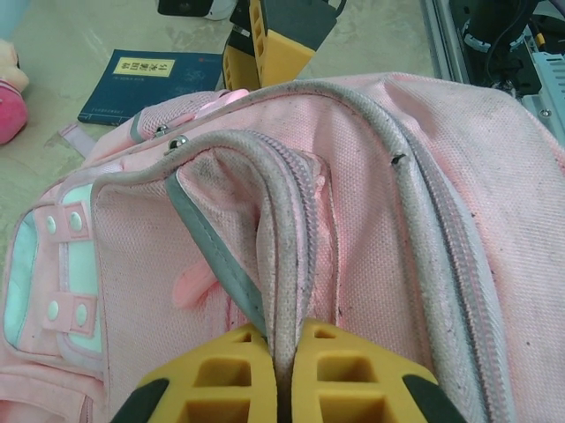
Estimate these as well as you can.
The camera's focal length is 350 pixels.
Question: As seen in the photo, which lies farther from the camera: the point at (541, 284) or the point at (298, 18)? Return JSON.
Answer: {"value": "point at (298, 18)"}

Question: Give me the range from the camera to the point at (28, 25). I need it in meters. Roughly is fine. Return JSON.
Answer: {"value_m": 0.62}

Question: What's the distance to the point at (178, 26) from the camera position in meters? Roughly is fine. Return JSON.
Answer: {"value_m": 0.55}

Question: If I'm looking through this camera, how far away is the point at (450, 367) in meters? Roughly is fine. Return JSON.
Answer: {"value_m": 0.08}

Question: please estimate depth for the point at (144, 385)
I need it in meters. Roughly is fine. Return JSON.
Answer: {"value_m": 0.06}

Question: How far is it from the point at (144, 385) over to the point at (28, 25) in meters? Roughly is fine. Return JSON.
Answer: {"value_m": 0.80}

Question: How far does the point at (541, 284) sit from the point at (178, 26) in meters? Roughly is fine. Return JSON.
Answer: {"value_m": 0.60}

